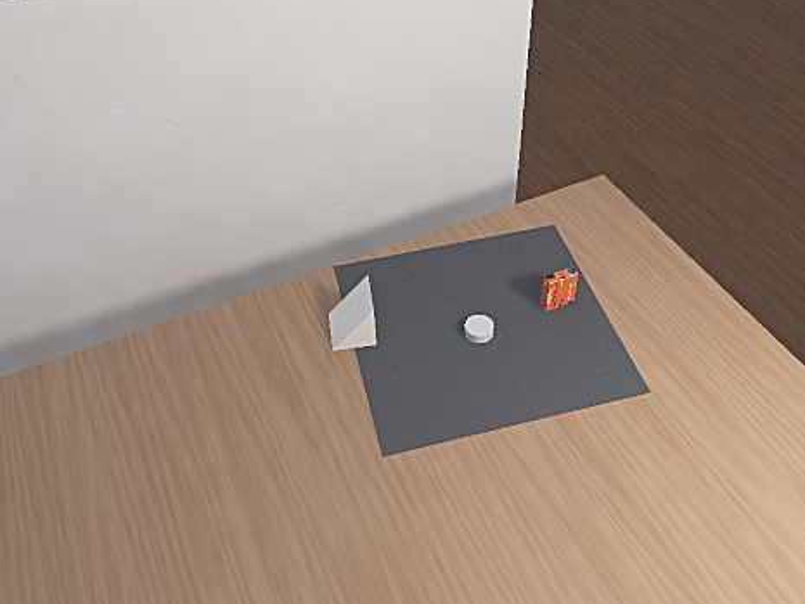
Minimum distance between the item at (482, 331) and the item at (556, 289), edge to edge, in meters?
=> 0.09
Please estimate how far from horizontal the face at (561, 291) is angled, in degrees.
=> 90
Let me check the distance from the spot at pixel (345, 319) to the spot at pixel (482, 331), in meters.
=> 0.19
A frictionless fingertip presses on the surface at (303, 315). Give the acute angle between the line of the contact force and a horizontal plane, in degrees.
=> 90
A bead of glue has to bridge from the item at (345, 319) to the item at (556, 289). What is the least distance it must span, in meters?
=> 0.25
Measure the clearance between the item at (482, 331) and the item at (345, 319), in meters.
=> 0.13
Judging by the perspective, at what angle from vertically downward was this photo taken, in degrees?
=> 43
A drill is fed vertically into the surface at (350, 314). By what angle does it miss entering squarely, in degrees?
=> 49
